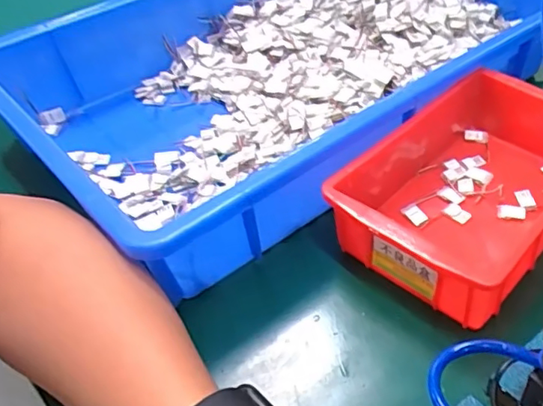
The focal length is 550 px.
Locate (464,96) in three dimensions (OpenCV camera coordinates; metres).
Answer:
(0.159, -0.088, 0.440)

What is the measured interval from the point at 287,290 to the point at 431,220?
120 mm

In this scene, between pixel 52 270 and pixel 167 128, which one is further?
pixel 167 128

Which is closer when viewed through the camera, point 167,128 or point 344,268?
point 344,268

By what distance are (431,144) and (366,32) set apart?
148 mm

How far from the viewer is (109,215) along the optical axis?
348 mm

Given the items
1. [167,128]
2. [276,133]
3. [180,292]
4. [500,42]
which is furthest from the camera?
[167,128]

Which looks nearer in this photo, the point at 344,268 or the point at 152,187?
the point at 344,268

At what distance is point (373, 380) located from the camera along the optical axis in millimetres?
324

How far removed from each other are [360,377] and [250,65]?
1.105ft

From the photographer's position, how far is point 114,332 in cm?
30.3

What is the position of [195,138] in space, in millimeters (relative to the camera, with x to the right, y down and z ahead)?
(-61, -53, 500)

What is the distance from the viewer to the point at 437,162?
1.465 feet

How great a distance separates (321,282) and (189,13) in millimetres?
329

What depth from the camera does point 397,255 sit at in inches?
13.89

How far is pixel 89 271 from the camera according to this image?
0.322m

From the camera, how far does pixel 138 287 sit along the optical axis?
1.044 feet

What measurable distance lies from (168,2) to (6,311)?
361 mm

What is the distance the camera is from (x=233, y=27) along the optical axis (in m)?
0.583

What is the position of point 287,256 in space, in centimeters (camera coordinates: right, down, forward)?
(1.3, 3.9, 40.5)

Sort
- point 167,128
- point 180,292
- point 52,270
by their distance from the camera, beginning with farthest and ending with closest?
1. point 167,128
2. point 180,292
3. point 52,270

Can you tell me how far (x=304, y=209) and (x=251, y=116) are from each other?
0.469ft

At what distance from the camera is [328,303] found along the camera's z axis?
0.370m
